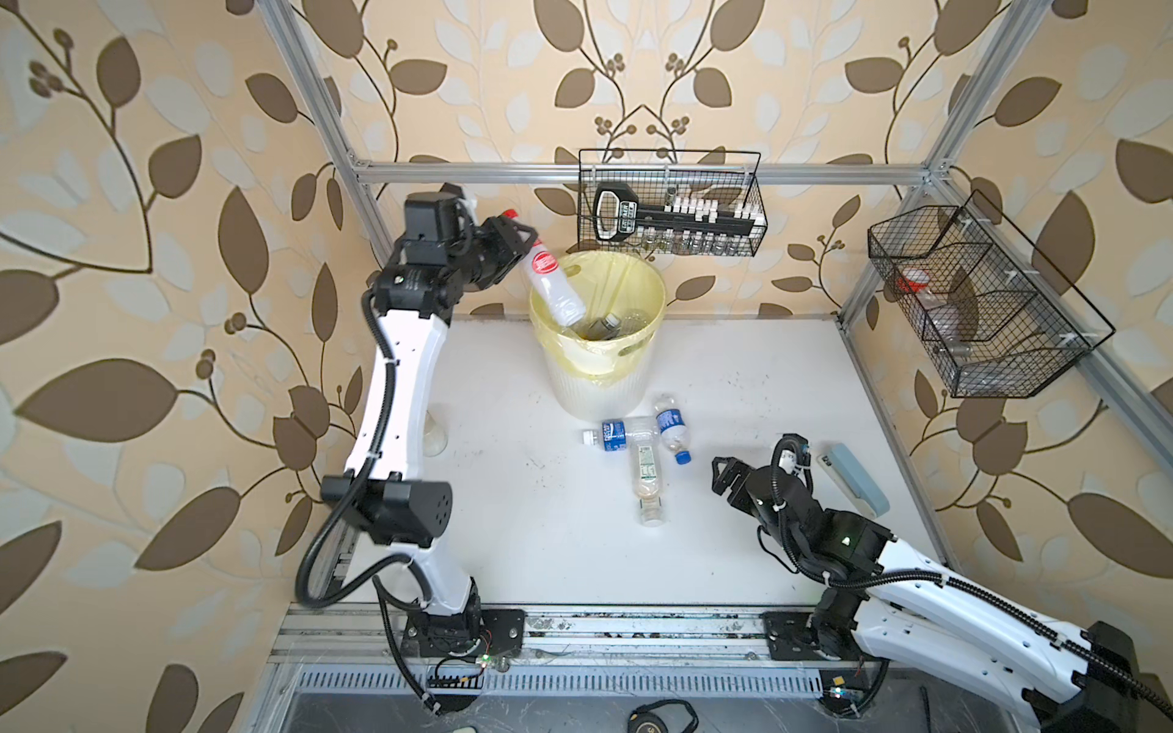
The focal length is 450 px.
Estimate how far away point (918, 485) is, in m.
0.971
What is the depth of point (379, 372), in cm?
47.1
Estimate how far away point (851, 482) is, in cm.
88.1
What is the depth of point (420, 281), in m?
0.497
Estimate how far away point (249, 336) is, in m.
0.689
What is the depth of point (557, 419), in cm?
104.6
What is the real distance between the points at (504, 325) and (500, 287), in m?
0.103
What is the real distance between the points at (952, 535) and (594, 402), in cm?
77.3
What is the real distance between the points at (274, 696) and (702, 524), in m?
0.754
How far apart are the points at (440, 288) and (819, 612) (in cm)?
71.3
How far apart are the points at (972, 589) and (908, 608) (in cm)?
6.8
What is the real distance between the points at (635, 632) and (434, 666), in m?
0.330
